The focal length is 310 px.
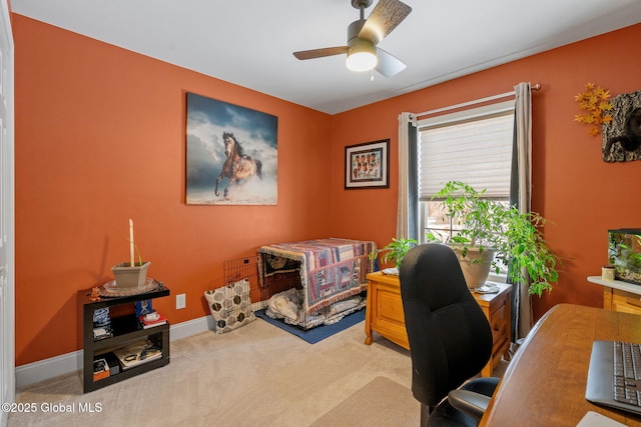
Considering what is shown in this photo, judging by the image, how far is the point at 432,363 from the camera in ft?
3.37

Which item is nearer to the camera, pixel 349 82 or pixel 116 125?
pixel 116 125

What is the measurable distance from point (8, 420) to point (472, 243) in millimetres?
3096

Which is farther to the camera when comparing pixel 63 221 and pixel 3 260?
pixel 63 221

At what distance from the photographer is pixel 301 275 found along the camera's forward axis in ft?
9.53

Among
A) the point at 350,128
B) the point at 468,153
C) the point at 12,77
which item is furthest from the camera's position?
the point at 350,128

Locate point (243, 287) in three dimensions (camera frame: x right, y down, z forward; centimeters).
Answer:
(-80, 77, 317)

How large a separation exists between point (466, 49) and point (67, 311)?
12.1 ft

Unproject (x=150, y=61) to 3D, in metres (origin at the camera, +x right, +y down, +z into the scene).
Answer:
(-1.46, -1.30, 2.62)

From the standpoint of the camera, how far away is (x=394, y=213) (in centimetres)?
353

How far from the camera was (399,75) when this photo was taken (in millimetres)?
2979

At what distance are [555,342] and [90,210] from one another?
292 centimetres

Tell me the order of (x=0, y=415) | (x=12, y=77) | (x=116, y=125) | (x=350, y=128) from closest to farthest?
(x=0, y=415) < (x=12, y=77) < (x=116, y=125) < (x=350, y=128)

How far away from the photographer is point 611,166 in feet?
7.18

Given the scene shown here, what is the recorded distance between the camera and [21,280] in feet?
6.80

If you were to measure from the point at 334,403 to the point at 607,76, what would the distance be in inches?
117

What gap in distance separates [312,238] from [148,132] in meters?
2.23

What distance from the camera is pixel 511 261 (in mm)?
2287

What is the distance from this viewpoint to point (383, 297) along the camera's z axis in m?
2.63

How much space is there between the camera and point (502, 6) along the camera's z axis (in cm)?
196

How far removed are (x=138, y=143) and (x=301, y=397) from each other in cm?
234

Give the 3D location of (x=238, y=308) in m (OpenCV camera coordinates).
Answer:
(-0.82, 0.96, 3.08)
